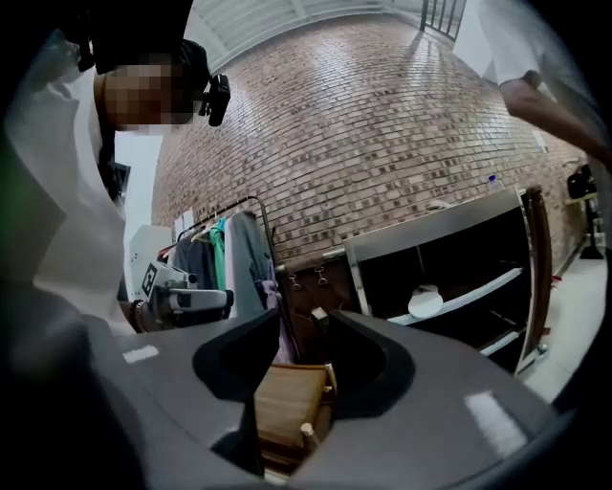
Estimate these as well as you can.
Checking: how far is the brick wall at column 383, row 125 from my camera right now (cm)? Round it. Its depth is about 86 centimetres.
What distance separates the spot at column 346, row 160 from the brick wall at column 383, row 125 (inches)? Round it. It comes to 18 inches.
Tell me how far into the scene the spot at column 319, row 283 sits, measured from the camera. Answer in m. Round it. 0.48 metres, roughly.
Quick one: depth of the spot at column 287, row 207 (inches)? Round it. Roughly 41 inches.
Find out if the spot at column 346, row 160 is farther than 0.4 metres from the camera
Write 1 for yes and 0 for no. 1
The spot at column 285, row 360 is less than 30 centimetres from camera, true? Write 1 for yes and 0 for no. 0
